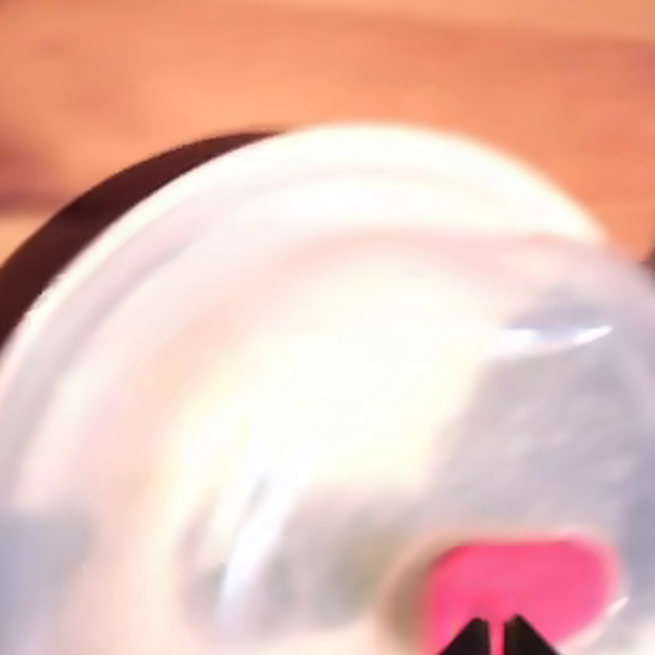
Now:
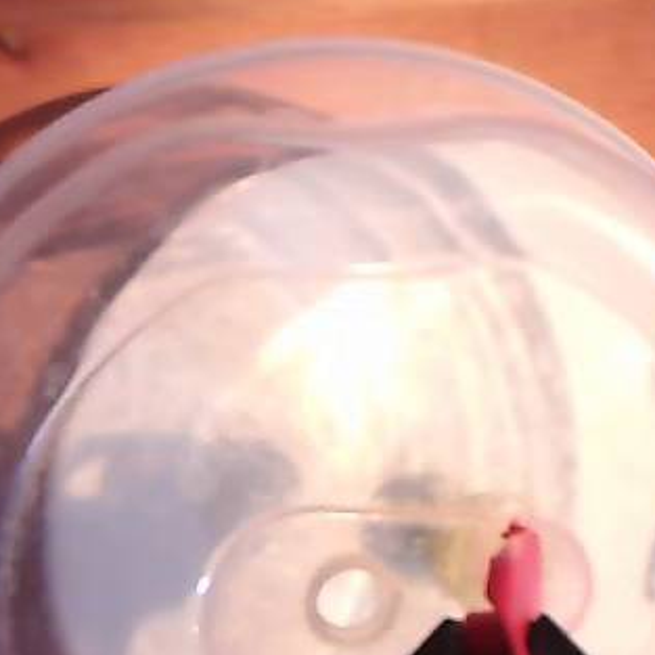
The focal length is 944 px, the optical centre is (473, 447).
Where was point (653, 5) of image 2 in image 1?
[599, 50]
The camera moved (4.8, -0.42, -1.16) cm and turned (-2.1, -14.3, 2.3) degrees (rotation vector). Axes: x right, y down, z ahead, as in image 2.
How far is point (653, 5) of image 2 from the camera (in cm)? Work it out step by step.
Match in image 1: (599, 50)
Lens distortion: small
With the camera's turn undone = (599, 50) rotated by (2.1, 14.3, -2.3) degrees = (838, -30)
Shift in x = 838 − 653 = 185 px
Pixels from centre = 838 − 473 = 365 px
Depth = (focal length × move right − pixels from centre × move ahead) ÷ shift = (944 × 4.8 − 365 × (-1.16)) ÷ 185 = (4531.2 − (-423.4)) ÷ 185 = 4954.6 ÷ 185 = 26.8 cm
